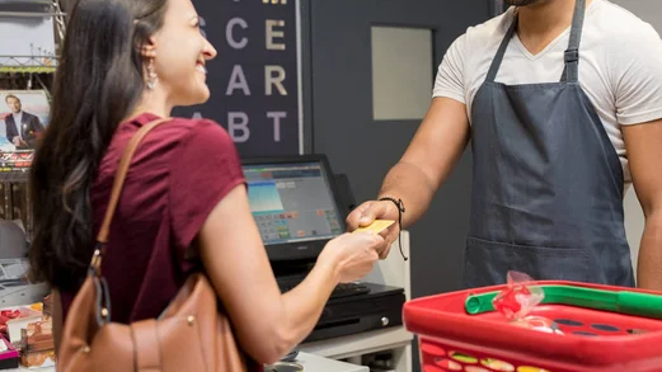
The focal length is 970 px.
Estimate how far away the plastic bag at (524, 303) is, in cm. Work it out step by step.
Endpoints: (495, 296), (560, 331)
Actual size ≈ 10.8 cm
Size in pixels = √((560 − 495)² + (331 − 296)²) = 74 px
Distance = focal length × actual size / size in pixels = 970 × 10.8 / 74 = 141.6 cm
